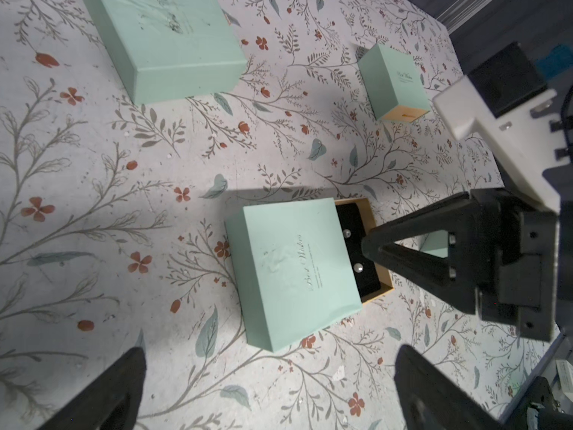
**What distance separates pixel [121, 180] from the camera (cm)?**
16.7

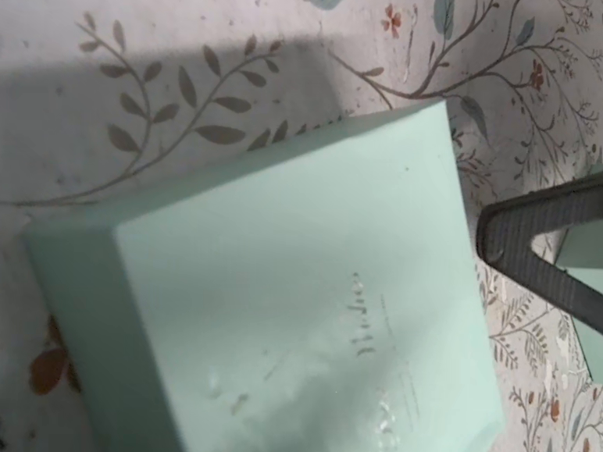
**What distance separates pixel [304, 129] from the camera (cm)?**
14.8

